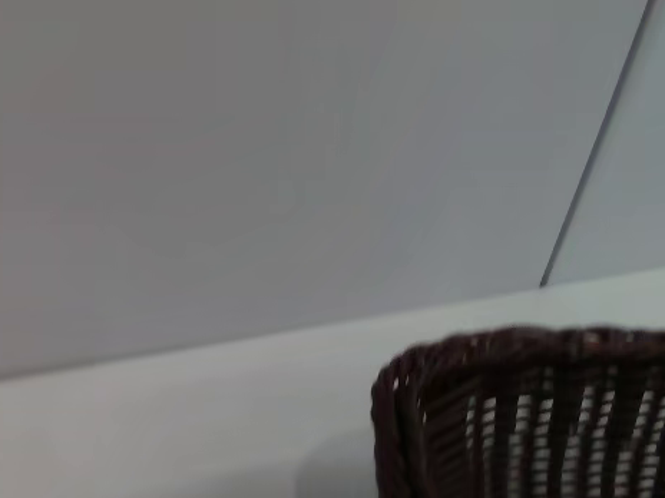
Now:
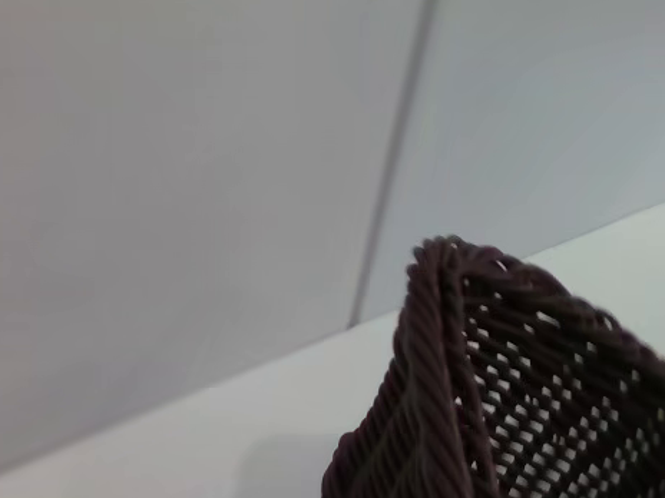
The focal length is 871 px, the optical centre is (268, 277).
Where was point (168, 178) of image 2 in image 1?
[390, 82]
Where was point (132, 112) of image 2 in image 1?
[370, 6]
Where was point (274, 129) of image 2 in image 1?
[501, 49]
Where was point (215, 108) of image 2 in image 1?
[448, 15]
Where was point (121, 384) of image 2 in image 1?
[307, 291]
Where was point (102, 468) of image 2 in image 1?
[277, 368]
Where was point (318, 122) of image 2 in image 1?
[546, 50]
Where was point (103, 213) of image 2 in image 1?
[325, 107]
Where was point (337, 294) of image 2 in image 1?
[531, 245]
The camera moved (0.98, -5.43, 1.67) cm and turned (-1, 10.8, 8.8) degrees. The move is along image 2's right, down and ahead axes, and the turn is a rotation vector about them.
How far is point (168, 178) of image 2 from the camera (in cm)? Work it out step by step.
Same point in image 1: (390, 82)
Lens distortion: small
Corrected for the turn = (390, 82) rotated by (1, -10.8, -8.8) degrees = (193, 63)
Shift in y = 63 − 178 = -115 px
Pixels from centre = 63 − 277 = -214 px
Depth = (focal length × move down − pixels from centre × move ahead) / shift = (871 × (-5.43) − (-214) × 1.67) / (-115) = (-4729.53 − (-357.38)) / (-115) = -4372.15 / (-115) = 38.0 cm
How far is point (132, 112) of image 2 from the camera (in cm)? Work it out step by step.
Same point in image 1: (370, 6)
Lens distortion: small
Corrected for the turn = (370, 6) rotated by (1, -10.8, -8.8) degrees = (162, -11)
Shift in y = -11 − 112 = -123 px
Pixels from centre = -11 − 277 = -288 px
Depth = (focal length × move down − pixels from centre × move ahead) / shift = (871 × (-5.43) − (-288) × 1.67) / (-123) = (-4729.53 − (-480.96)) / (-123) = -4248.57 / (-123) = 34.5 cm
